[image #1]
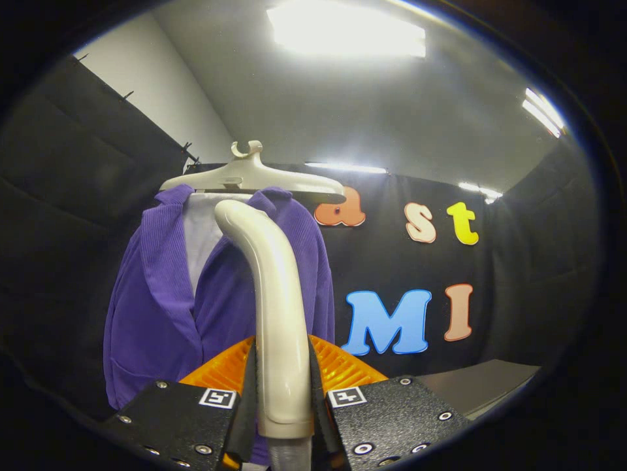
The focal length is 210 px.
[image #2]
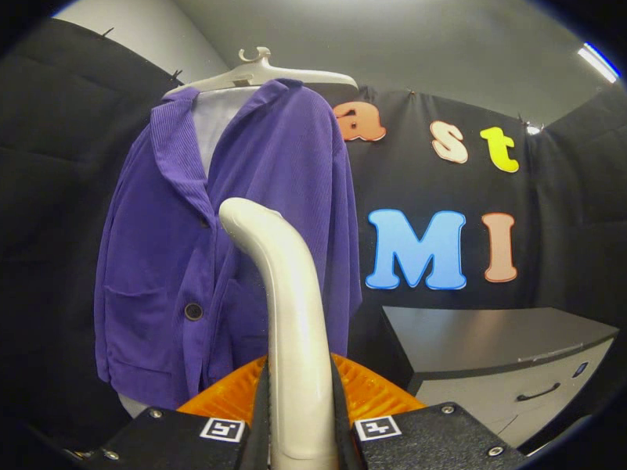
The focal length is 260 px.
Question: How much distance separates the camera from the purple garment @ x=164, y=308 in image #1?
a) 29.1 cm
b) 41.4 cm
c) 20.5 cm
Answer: c

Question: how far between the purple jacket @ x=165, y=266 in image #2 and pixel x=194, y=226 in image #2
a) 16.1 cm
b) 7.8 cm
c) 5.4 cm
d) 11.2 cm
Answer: b

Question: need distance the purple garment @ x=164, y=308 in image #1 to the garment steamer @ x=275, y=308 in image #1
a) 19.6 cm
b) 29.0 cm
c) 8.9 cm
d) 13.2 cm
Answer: a

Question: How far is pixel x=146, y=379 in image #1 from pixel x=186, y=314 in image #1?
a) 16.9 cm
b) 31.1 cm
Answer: a

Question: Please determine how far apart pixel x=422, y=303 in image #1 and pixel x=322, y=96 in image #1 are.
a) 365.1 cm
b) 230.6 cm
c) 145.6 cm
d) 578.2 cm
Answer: b

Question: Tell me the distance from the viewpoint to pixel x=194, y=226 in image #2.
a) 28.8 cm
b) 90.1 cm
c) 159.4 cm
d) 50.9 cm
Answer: a

